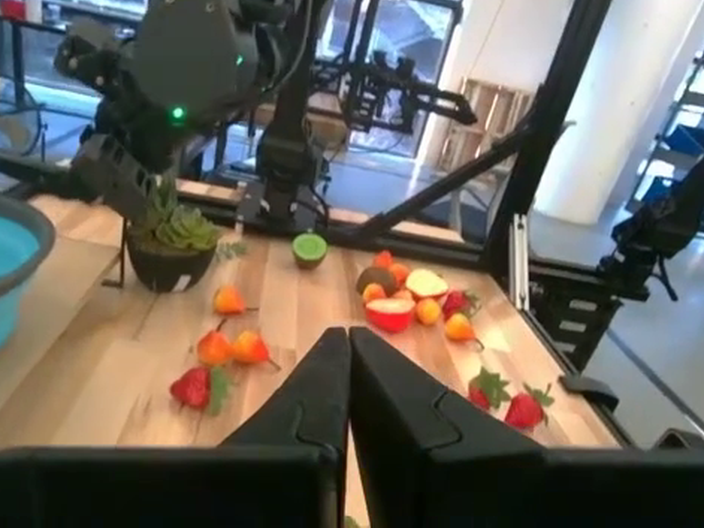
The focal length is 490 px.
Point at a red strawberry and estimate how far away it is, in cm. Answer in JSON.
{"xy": [192, 386], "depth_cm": 39.3}
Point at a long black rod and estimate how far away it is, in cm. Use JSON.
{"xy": [564, 69], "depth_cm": 66.3}
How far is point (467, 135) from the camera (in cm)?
436.8
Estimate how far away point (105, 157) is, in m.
0.316
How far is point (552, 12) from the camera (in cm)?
400.7
